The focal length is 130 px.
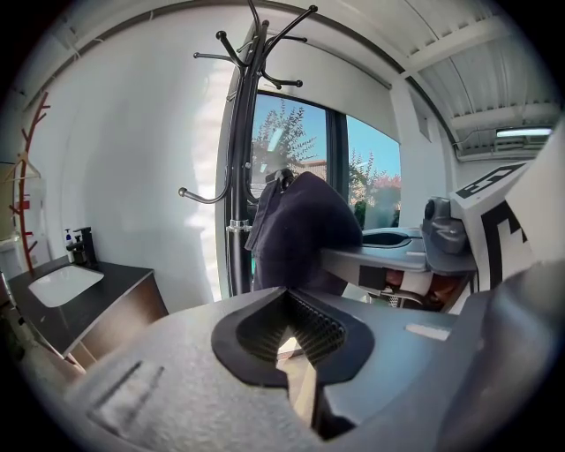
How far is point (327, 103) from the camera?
71.4 cm

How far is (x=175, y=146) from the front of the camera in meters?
0.383

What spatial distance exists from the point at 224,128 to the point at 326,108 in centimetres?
87.3

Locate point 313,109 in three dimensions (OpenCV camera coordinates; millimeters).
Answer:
(226, -883, 820)

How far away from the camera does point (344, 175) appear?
87.3 cm

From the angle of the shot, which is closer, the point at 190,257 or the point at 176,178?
the point at 176,178

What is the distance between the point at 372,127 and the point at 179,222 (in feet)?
4.890

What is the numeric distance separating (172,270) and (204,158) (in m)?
0.463

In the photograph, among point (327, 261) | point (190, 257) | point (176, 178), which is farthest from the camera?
point (190, 257)

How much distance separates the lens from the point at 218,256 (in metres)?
0.487

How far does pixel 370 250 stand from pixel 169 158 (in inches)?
25.19

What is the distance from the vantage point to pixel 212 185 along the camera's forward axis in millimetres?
450

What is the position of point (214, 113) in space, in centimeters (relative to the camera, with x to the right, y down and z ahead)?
(-28.1, -44.5, 40.6)

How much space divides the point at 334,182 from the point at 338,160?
17.0 cm

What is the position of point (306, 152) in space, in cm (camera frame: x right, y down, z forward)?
(15.6, -50.0, 85.3)

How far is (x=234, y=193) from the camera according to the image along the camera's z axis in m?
0.249

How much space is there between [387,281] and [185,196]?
34.9cm

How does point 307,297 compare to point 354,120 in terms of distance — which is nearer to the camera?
point 307,297

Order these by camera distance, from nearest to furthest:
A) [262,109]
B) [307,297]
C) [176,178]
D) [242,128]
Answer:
[307,297]
[242,128]
[176,178]
[262,109]

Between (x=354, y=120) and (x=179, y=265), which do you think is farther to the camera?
(x=354, y=120)

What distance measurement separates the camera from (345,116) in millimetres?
820

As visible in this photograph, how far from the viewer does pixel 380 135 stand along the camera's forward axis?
966 millimetres

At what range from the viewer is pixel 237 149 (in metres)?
0.234
